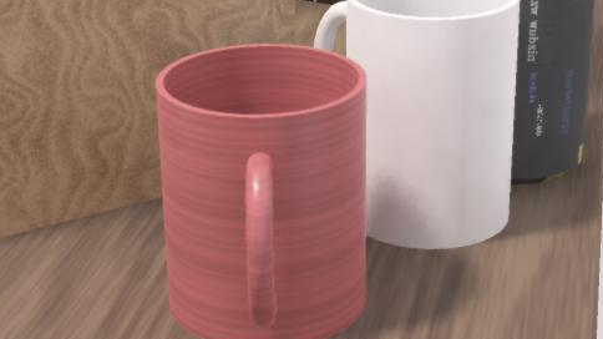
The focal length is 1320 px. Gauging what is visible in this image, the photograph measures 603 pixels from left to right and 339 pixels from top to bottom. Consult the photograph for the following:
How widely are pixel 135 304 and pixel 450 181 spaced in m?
0.155

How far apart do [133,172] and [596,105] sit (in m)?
0.290

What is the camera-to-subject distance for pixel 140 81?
2.143 feet

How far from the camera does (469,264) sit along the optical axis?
2.015 ft

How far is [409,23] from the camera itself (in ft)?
1.920

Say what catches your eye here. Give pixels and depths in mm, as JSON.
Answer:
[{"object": "mug", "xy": [434, 101], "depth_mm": 598}]

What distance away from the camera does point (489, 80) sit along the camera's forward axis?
60.1cm

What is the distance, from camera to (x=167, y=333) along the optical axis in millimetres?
562

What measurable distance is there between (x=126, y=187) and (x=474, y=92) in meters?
0.186

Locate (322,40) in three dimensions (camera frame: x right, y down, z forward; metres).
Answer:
(0.010, -0.066, 0.675)

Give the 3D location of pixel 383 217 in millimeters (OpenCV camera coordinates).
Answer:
(39, 23, 631)

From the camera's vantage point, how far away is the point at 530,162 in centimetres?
68.1

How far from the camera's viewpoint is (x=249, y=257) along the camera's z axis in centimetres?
49.3

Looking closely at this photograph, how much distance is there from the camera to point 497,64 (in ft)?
1.975
